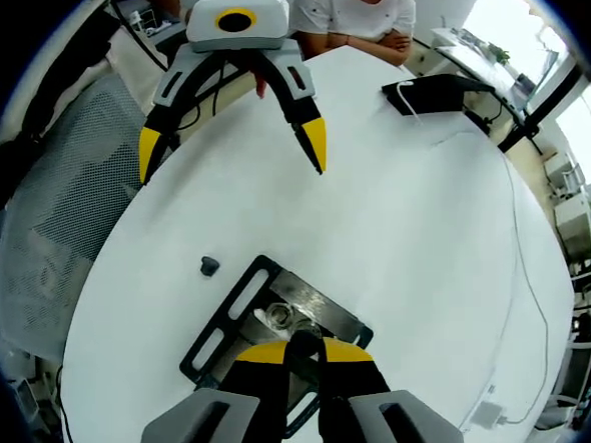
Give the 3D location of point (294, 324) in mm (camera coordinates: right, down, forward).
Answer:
(-1, 72, 136)

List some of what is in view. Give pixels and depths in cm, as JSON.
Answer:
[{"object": "dark rubber stopper", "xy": [304, 345], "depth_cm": 11.4}, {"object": "black vise", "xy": [226, 328], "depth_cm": 17.1}]

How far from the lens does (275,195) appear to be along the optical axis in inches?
8.79

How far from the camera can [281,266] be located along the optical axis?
0.650 ft

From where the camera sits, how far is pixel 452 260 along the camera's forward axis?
8.25 inches

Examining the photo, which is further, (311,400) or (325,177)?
(325,177)

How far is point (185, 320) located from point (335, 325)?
14.4cm

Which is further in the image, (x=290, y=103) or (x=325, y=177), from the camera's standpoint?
(x=325, y=177)

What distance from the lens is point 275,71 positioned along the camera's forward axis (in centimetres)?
14.6

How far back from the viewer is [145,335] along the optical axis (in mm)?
162

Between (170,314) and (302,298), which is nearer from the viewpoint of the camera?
(302,298)

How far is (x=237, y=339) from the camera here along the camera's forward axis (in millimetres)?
148

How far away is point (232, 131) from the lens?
0.25 meters

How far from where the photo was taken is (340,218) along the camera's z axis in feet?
0.72

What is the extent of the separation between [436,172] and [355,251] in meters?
0.18

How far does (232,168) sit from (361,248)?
167mm

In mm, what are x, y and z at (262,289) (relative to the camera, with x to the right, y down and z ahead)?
(-30, 62, 186)

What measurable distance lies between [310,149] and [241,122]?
0.14 meters
